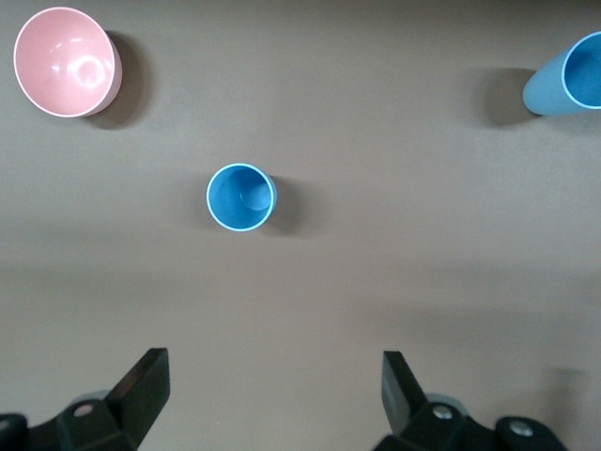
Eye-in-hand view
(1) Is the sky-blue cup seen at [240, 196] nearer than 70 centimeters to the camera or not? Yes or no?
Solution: Yes.
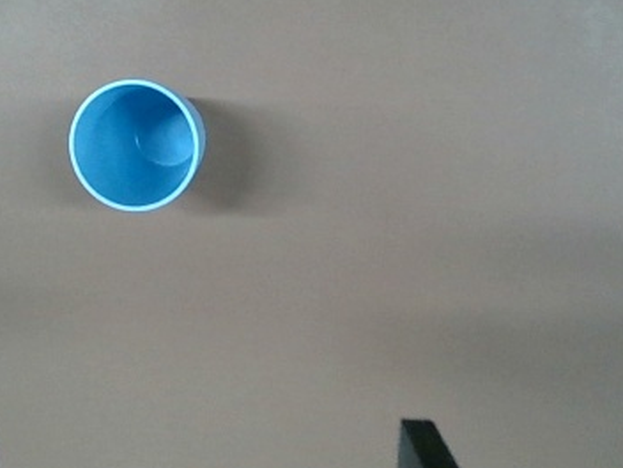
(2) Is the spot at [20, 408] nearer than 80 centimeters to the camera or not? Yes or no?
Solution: Yes.
